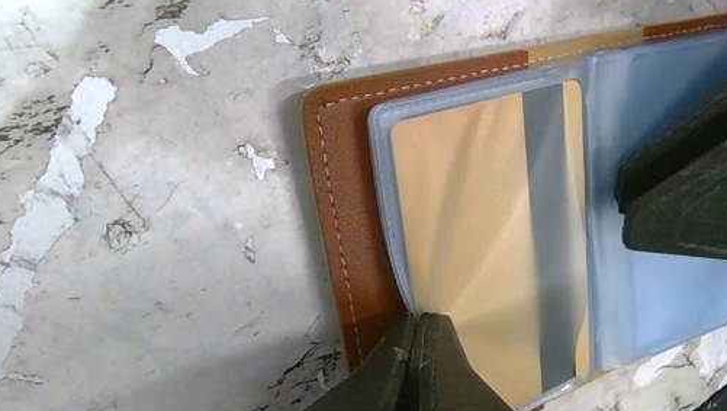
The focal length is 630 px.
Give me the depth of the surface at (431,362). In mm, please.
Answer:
106
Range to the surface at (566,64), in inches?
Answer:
6.0
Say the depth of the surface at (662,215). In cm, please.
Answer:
14.4
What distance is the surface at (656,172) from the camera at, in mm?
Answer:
159
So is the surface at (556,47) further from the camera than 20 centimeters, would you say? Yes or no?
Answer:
no
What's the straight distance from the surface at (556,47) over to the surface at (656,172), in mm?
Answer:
42
